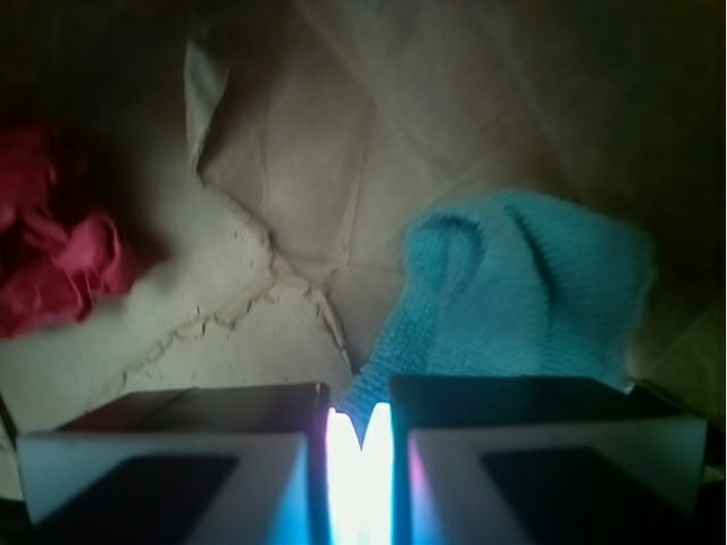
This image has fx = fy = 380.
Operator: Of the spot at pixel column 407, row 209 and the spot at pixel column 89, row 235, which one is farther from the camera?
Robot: The spot at pixel column 407, row 209
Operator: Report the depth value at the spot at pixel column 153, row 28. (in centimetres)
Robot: 11.2 cm
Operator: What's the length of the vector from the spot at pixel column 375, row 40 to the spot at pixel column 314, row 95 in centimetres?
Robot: 2.4 cm
